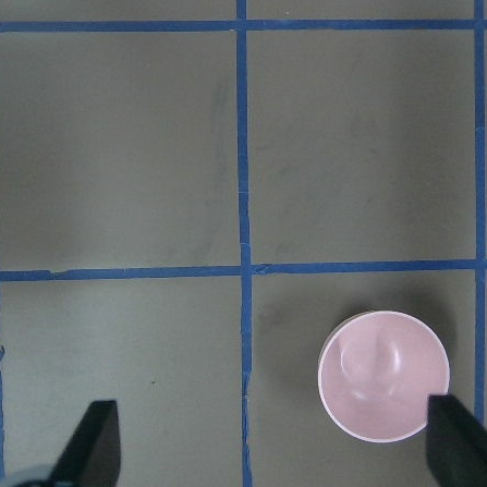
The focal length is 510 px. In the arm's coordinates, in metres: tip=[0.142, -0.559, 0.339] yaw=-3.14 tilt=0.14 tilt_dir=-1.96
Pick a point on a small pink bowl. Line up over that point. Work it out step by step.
Small pink bowl: at (384, 361)
Spot straight below the gripper: (230, 294)
Error right in the image ≈ 0.152 m
Error up in the image ≈ -0.069 m
Image right, in the arm's axes = (cos(yaw), sin(yaw)) = (cos(-3.14), sin(-3.14)) = (-1.000, -0.002)
Image up, in the arm's axes = (-sin(yaw), cos(yaw)) = (0.002, -1.000)
Move = error right · image right + error up · image up = 0.152 · (-1.000, -0.002) + (-0.069) · (0.002, -1.000) = (-0.152, 0.069) m
New position = tip + move = (0.142, -0.559) + (-0.152, 0.069) = (-0.010, -0.490) m
Length of the move = √((-0.152)² + 0.069²) = 0.167 m
Lined up already (within 0.02 m)? 0.167 ≥ 0.02, so no
